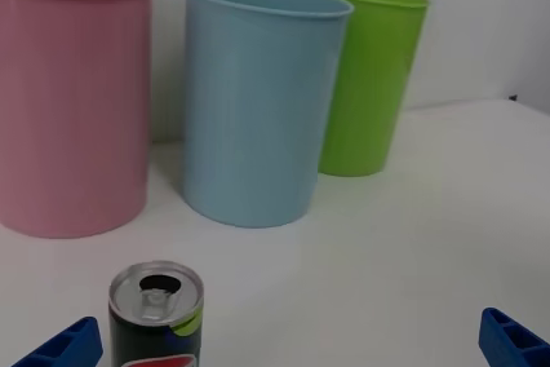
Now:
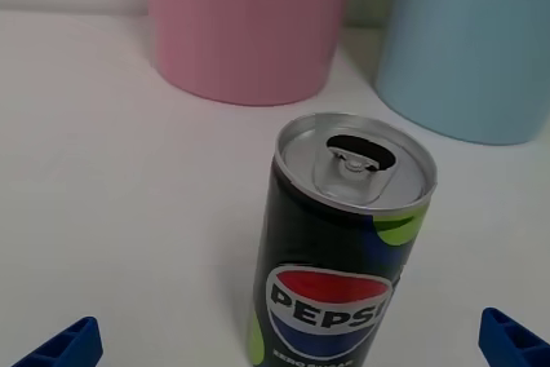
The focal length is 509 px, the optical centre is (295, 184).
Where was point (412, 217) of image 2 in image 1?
[195, 316]
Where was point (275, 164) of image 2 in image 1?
[110, 307]
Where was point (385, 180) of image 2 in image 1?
[175, 299]
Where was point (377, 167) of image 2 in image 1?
[169, 293]
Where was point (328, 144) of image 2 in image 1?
[140, 284]
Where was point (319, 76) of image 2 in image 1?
[138, 200]
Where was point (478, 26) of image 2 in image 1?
[242, 151]
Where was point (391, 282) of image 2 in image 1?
[194, 354]
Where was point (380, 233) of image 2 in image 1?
[176, 332]
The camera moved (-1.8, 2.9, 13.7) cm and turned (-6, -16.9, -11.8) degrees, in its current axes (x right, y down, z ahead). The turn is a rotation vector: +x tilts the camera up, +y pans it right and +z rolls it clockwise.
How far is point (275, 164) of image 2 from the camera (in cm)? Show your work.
In image 1: (110, 307)
Lens distortion: small
With the camera's turn undone = (110, 307) rotated by (6, 16.9, 11.8) degrees = (254, 224)
Parallax in y = 224 - 164 = 60 px
Pixels from centre = 224 - 184 = 40 px
Depth = (focal length · move down - pixels from centre · move ahead) / parallax = (509 · 2.9 - 40 · 13.7) / 60 = (1476.1 - 548) / 60 = 928.1 / 60 = 15.5 cm
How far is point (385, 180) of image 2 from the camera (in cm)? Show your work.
In image 1: (175, 299)
Lens distortion: small
With the camera's turn undone = (175, 299) rotated by (6, 16.9, 11.8) degrees = (313, 231)
Parallax in x = 313 - 385 = -72 px
Pixels from centre = 313 - 295 = 18 px
Depth = (focal length · move right - pixels from centre · move ahead) / parallax = (509 · (-1.8) - 18 · 13.7) / (-72) = (-916.2 - 246.6) / (-72) = -1162.8 / (-72) = 16.1 cm
